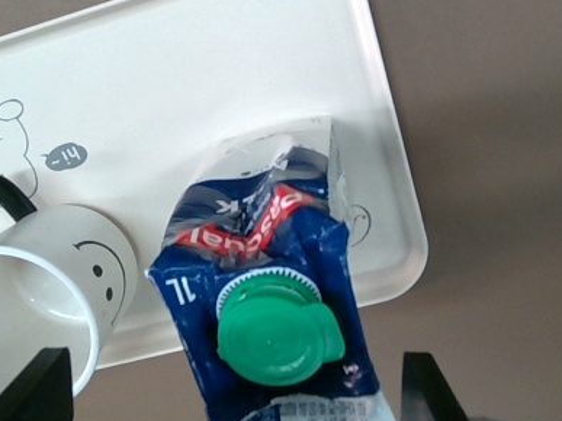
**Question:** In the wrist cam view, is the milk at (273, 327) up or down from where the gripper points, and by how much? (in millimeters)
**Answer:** Up by 16 mm.

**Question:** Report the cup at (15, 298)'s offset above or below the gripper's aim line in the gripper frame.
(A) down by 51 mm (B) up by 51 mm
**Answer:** A

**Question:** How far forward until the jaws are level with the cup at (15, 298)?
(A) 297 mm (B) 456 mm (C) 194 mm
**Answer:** C

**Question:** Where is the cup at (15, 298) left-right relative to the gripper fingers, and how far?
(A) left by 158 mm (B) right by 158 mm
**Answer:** A

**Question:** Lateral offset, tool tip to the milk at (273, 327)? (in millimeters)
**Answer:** Right by 9 mm.

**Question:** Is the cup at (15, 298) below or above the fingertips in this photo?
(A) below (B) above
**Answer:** B

